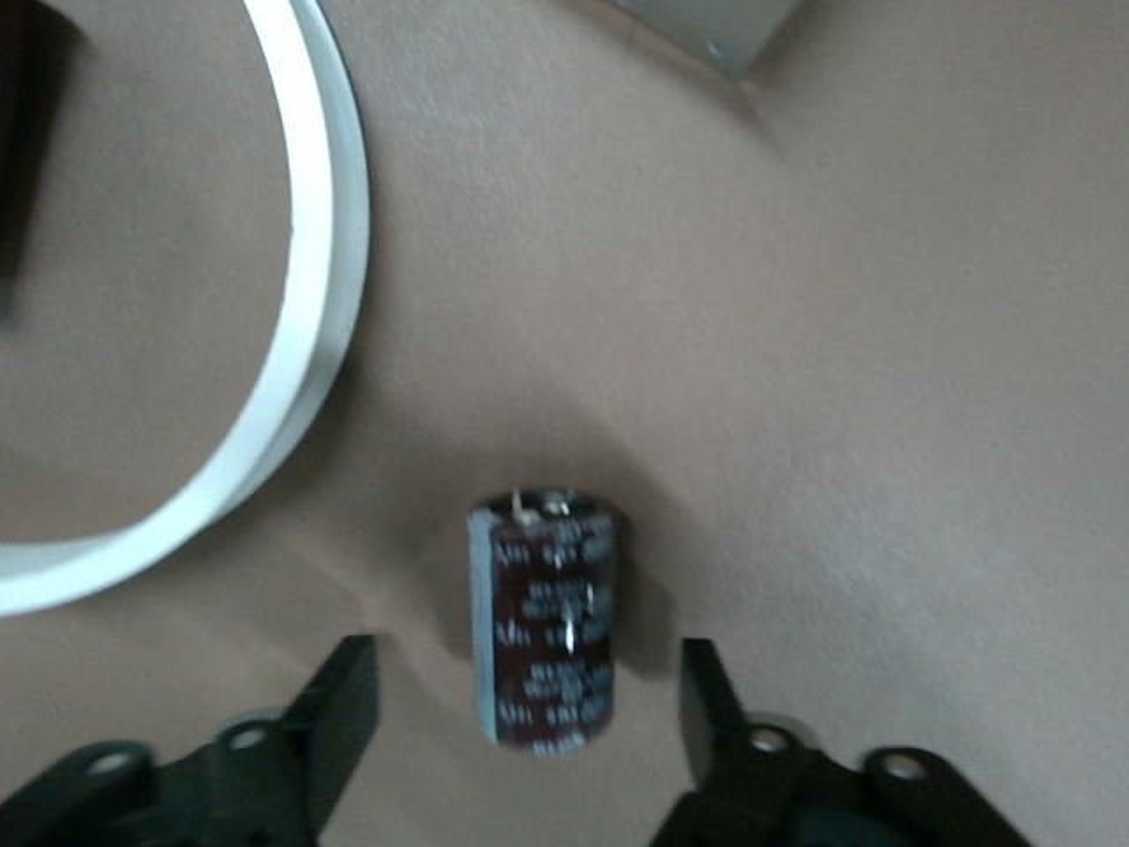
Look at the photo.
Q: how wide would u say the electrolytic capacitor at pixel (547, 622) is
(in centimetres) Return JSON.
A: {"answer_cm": 2.8}
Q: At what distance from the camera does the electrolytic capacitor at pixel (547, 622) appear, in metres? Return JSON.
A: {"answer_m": 0.130}
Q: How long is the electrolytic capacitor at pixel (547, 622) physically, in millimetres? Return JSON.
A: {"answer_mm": 53}
